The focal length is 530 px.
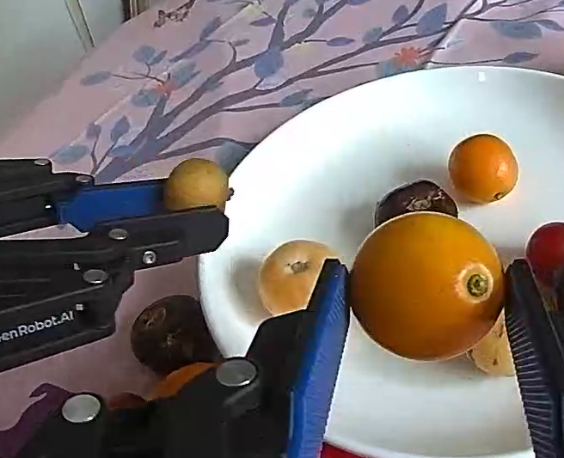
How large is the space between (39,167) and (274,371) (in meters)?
0.173

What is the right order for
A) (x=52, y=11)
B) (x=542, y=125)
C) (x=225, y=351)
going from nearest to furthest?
(x=225, y=351) → (x=542, y=125) → (x=52, y=11)

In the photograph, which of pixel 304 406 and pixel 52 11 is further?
pixel 52 11

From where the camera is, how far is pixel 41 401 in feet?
0.857

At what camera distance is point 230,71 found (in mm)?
463

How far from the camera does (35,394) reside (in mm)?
272

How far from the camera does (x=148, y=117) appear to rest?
0.450m

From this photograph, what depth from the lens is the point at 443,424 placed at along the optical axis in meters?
0.191

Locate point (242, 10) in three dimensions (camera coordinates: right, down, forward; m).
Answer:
(-0.053, -0.239, 0.561)

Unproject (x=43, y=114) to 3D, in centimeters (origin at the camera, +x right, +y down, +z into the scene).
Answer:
(-25.7, -10.5, 51.0)

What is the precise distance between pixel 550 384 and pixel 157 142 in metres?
0.382

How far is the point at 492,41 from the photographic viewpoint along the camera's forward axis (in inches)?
15.32

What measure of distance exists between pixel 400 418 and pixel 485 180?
127 millimetres

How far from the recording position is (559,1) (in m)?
0.409

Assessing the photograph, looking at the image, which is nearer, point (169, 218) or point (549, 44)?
point (169, 218)

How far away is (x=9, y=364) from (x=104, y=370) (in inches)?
6.05

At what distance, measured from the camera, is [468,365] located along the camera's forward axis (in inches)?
8.16

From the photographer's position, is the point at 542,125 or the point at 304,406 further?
the point at 542,125

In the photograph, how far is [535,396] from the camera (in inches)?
3.25

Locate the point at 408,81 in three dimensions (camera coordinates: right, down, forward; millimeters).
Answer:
(80, -95, 324)

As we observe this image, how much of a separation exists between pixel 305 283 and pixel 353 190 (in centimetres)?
9.6

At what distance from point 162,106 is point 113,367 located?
0.258m

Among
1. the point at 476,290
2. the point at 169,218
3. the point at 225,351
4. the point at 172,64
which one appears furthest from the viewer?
the point at 172,64
